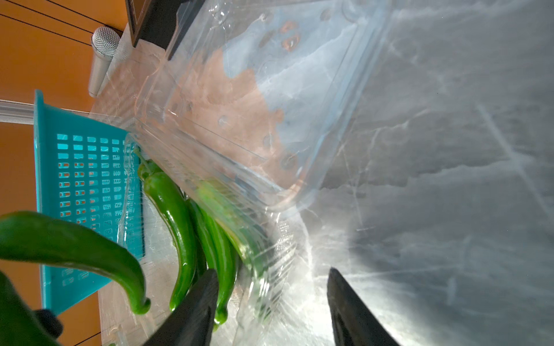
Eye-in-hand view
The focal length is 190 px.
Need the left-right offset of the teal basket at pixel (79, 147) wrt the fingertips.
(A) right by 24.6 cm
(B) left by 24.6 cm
(B)
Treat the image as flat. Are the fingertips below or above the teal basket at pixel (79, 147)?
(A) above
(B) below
(B)
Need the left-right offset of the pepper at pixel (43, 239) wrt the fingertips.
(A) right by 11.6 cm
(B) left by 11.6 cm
(B)
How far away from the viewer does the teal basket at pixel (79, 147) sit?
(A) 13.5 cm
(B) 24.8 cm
(B)
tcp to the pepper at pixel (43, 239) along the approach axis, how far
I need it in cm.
0.9 cm
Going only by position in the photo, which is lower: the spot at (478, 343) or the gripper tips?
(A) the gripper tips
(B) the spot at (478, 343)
(B)
